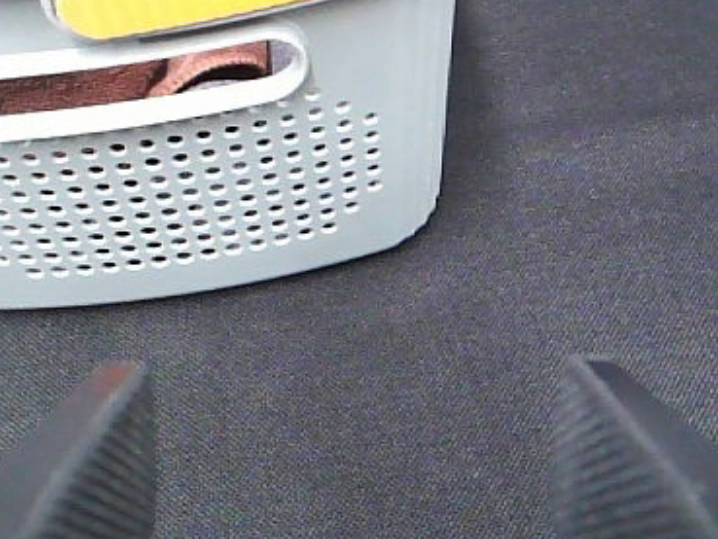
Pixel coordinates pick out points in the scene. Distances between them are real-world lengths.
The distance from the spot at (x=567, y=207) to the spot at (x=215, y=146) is 18cm.
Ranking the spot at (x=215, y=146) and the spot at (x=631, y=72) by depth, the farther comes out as the spot at (x=631, y=72).
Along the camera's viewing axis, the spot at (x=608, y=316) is 41cm out.
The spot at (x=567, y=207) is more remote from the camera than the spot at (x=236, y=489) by 7cm.
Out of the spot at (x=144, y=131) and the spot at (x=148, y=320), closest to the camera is the spot at (x=144, y=131).
